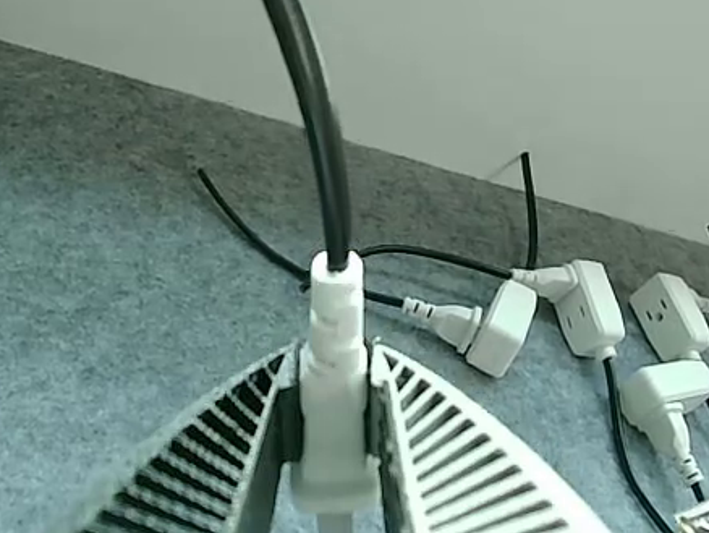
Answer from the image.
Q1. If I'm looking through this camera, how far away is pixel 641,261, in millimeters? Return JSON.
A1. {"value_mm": 489}

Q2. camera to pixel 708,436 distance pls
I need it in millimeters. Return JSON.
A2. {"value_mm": 394}

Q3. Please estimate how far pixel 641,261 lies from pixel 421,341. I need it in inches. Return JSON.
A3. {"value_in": 8.1}

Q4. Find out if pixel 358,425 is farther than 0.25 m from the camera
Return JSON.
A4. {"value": false}

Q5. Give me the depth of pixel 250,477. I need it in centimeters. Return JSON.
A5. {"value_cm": 10.2}

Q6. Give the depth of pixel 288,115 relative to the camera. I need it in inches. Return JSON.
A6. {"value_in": 17.5}

